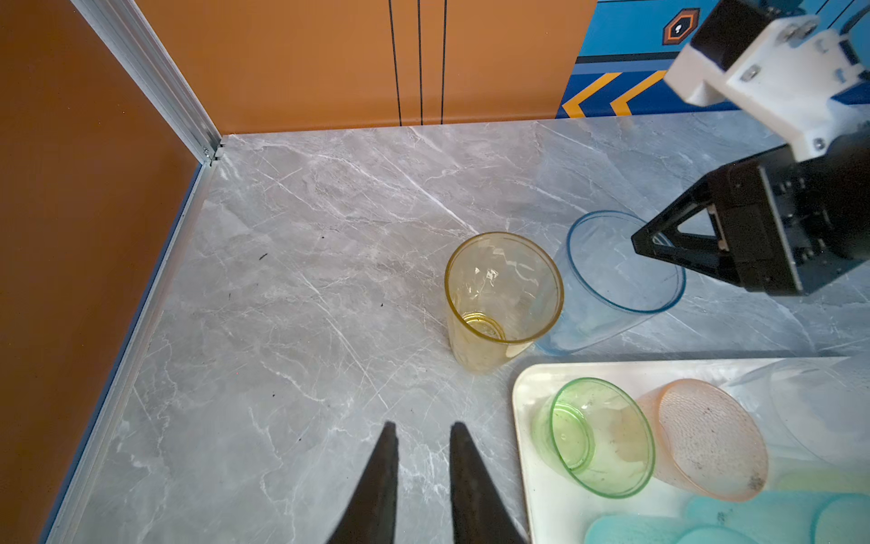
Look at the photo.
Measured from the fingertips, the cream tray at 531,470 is ten inches away.
